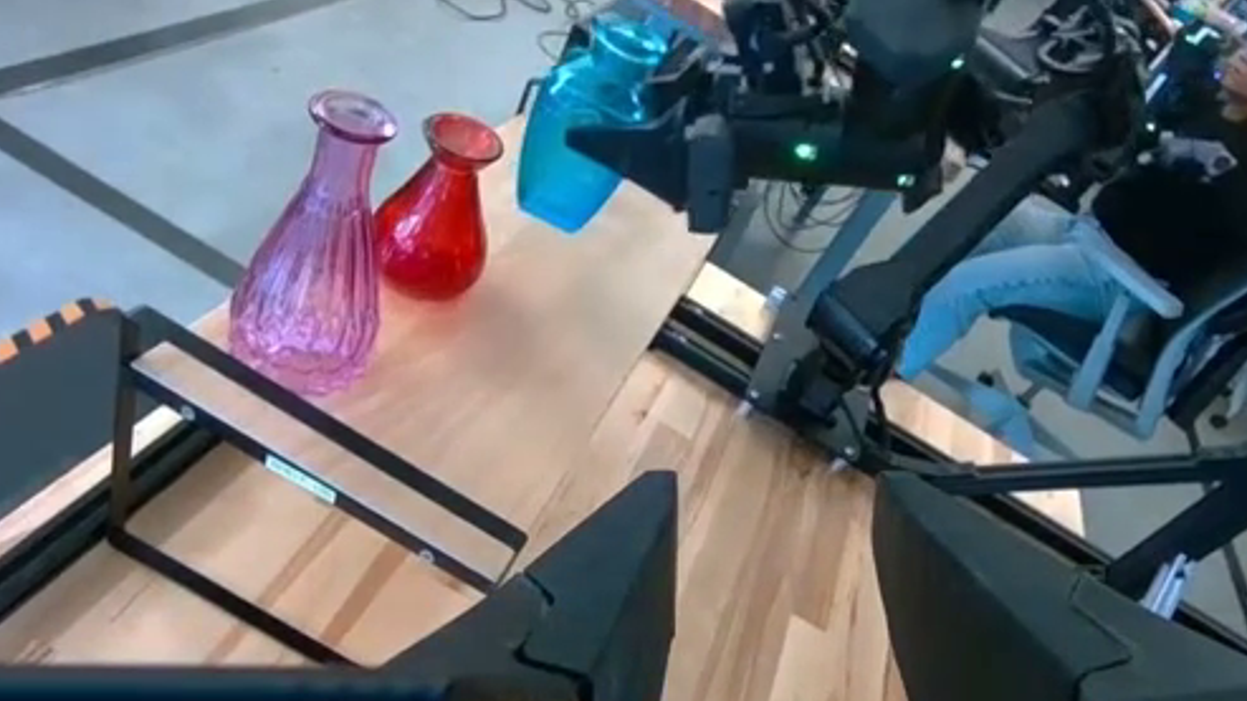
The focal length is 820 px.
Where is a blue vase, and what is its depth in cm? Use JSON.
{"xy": [588, 94], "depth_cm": 48.3}
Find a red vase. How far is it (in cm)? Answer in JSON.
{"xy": [431, 216], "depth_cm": 46.6}
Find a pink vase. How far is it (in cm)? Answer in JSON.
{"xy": [307, 320], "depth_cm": 39.0}
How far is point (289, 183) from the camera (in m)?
2.00
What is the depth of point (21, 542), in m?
0.42
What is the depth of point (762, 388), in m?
0.81
